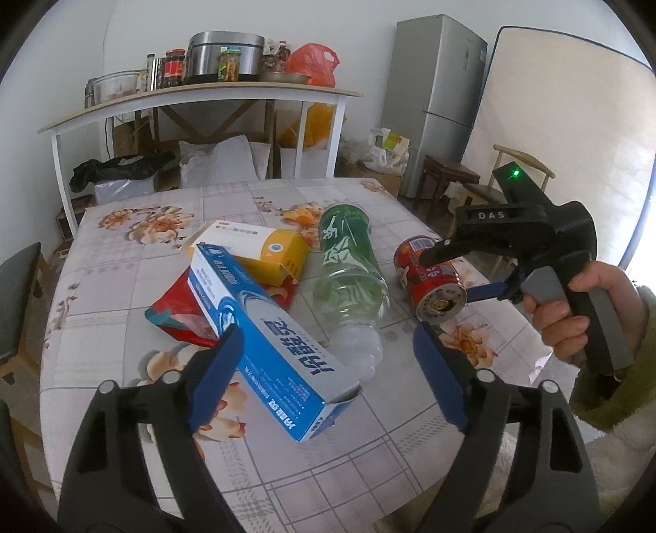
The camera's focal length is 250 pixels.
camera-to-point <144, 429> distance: 120 mm
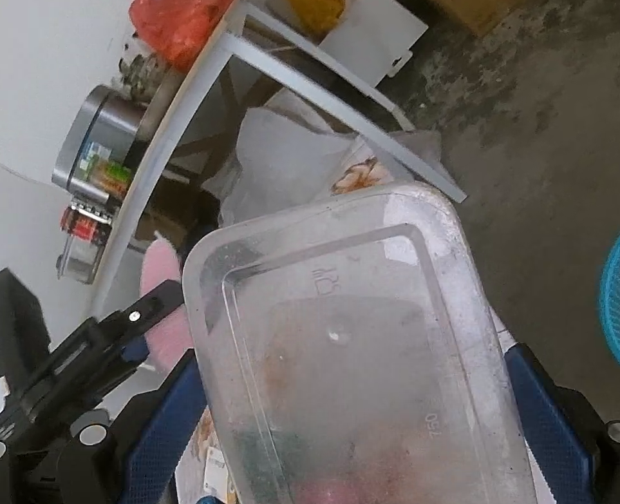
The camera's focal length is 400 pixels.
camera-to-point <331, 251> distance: 97 mm
